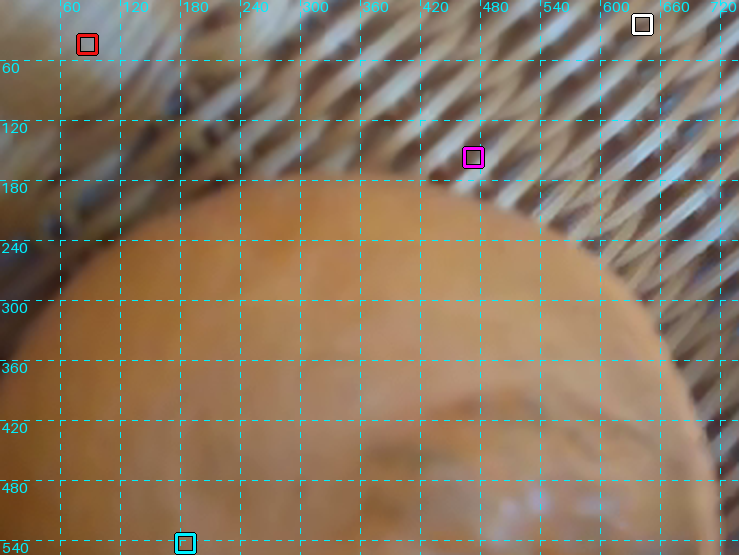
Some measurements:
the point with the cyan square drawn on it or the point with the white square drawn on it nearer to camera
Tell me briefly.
The closer one is the point with the cyan square drawn on it.
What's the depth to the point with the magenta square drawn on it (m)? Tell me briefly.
Its depth is about 0.180 m.
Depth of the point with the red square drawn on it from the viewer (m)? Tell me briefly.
0.146 m or so.
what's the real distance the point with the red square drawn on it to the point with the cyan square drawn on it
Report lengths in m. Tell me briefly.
0.059 m
